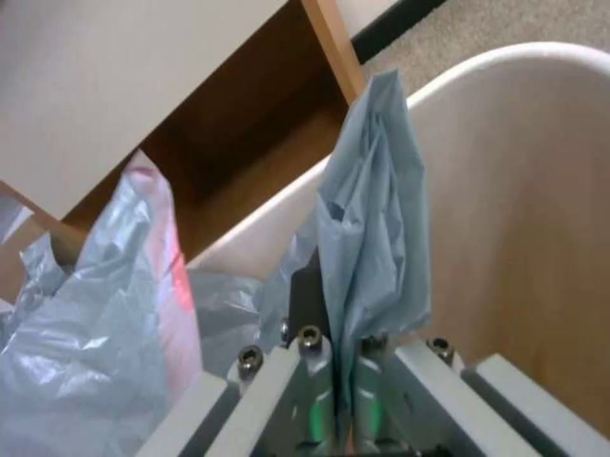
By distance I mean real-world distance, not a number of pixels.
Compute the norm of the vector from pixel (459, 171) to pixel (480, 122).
27 millimeters
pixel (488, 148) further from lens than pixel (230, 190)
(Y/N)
N
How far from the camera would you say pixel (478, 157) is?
184 millimeters
